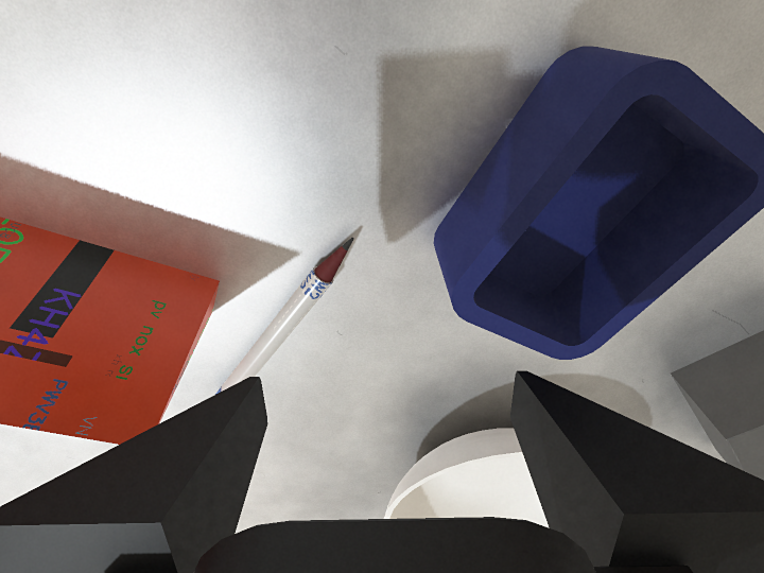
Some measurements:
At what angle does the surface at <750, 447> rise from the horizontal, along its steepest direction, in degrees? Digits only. 0
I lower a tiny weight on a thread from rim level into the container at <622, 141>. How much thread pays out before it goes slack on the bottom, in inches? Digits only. 1.1
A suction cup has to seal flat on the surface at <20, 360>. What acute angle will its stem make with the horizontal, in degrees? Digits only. 16
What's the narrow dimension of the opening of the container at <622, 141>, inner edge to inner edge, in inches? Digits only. 1.9
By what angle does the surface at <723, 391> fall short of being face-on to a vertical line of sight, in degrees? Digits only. 90
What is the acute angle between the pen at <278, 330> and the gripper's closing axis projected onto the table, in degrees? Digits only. 51
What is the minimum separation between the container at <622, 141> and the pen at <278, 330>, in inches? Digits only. 1.2
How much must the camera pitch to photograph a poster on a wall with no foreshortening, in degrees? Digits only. 54
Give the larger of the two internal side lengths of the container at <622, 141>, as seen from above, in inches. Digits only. 2.7
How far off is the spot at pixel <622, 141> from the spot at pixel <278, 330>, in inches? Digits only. 5.4
